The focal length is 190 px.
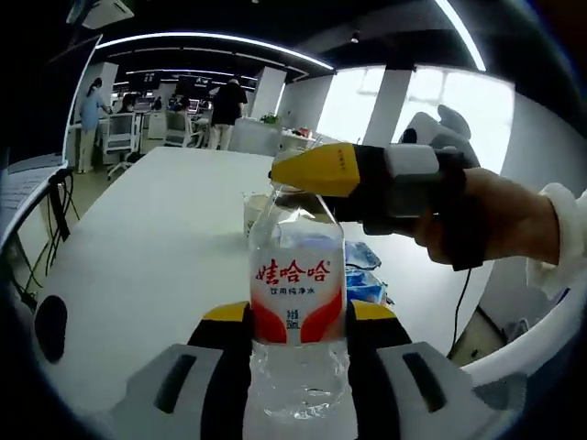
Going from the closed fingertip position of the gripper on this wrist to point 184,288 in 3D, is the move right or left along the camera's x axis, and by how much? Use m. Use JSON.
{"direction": "left", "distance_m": 0.162}

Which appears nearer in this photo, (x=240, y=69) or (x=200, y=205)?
(x=200, y=205)

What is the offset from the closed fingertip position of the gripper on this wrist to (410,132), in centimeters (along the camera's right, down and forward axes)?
(10.8, -13.2, 2.5)

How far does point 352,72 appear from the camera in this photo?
3267mm

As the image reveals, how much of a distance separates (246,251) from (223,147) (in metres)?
2.58

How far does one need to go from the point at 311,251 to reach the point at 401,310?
1.018 feet

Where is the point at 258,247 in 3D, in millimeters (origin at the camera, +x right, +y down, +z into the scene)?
(-23, 16, 105)

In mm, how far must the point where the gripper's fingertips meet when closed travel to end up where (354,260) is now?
290

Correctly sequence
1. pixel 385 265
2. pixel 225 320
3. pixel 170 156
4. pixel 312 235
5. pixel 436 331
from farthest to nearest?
1. pixel 170 156
2. pixel 385 265
3. pixel 436 331
4. pixel 312 235
5. pixel 225 320

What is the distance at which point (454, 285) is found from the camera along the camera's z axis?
40.2 cm

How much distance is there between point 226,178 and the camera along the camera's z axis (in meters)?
0.63

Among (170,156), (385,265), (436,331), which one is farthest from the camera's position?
(170,156)

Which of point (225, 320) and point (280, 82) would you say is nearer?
point (225, 320)

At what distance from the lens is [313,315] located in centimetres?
8.7

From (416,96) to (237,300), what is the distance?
10.804 feet

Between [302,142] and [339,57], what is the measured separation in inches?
100.11

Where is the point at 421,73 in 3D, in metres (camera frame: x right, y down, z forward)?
(1.919, -2.275, 1.931)

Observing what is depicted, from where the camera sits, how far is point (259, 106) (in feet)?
16.33

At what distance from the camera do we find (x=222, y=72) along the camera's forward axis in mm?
4328

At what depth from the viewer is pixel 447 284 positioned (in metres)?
0.40

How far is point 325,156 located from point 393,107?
10.685 feet

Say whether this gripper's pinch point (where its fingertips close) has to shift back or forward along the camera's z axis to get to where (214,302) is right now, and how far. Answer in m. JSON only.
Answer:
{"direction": "forward", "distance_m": 0.105}

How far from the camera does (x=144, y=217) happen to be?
1.059 feet

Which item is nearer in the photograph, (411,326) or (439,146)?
(439,146)

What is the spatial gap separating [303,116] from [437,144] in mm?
5485

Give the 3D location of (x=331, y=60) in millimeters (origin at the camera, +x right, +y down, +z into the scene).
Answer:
(780, -3845, 3489)

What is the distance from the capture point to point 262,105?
500.4cm
